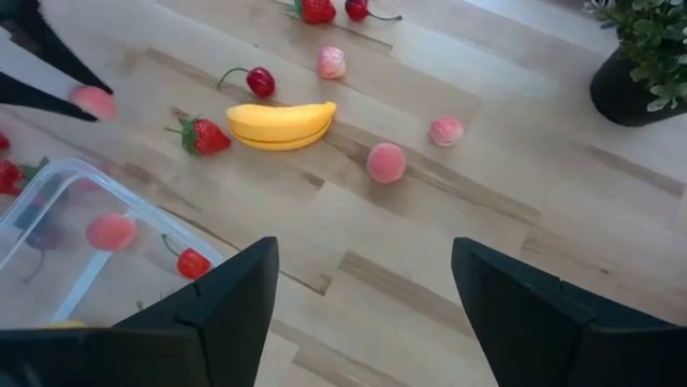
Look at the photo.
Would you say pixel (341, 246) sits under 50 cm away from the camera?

yes

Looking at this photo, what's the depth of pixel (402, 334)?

27.8 cm

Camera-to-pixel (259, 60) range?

33.5 cm

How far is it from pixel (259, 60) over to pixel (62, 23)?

21.4 cm

